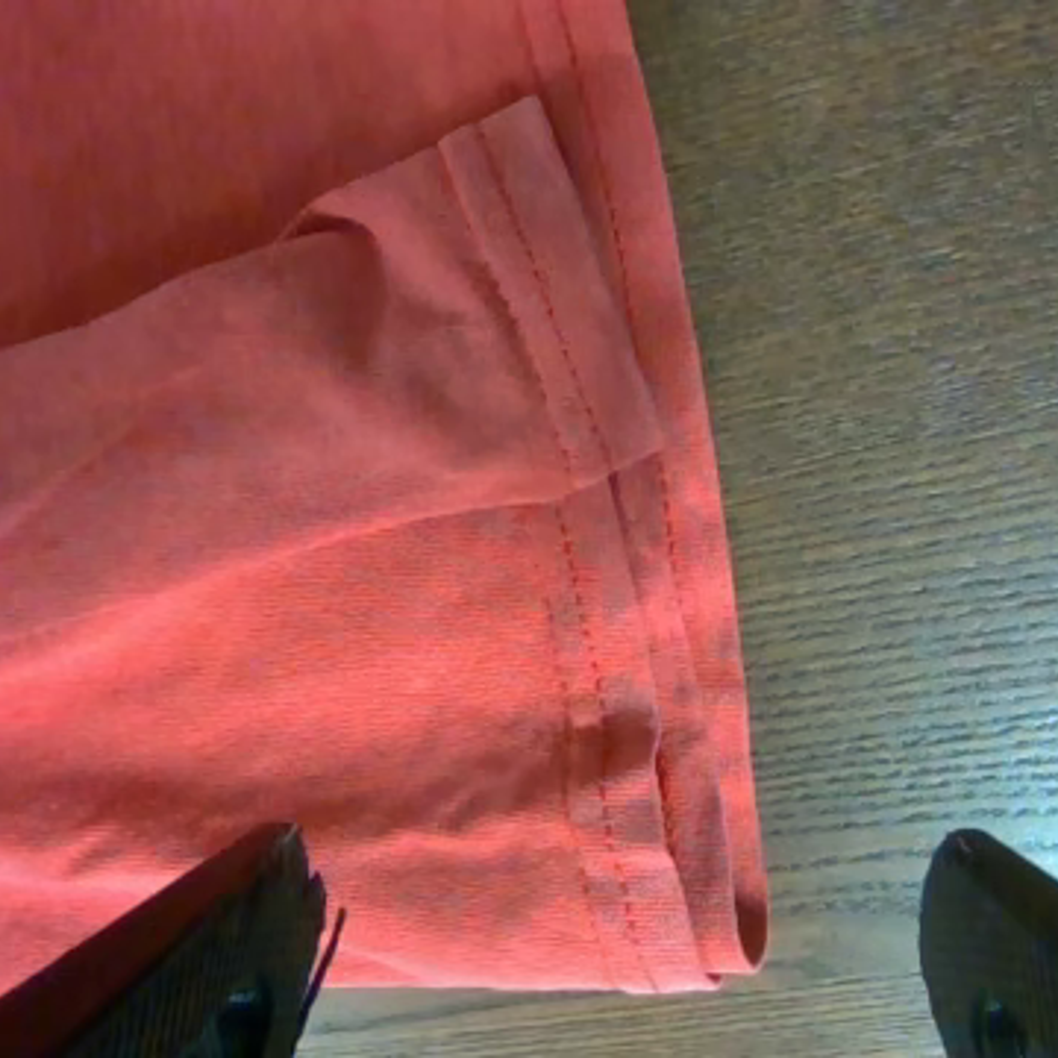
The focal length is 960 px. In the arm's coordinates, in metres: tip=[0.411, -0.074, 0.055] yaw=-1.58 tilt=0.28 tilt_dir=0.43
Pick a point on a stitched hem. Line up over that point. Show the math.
Stitched hem: at (615, 583)
Spot straight below the gripper: (662, 688)
Offset right in the image ~ -0.008 m
Offset up in the image ~ 0.017 m
Image right, in the arm's axes = (cos(yaw), sin(yaw)) = (cos(-1.58), sin(-1.58)) = (-0.009, -1.000)
Image up, in the arm's axes = (-sin(yaw), cos(yaw)) = (1.000, -0.009)
Move = offset right * image right + offset up * image up = -0.008 * (-0.009, -1.000) + 0.017 * (1.000, -0.009) = (0.017, 0.008) m
New position = tip + move = (0.411, -0.074) + (0.017, 0.008) = (0.428, -0.066) m
Distance to move = sqrt(0.017**2 + 0.008**2) = 0.019 m
Already lined up (within 0.02 m)? 0.019 < 0.02, so yes
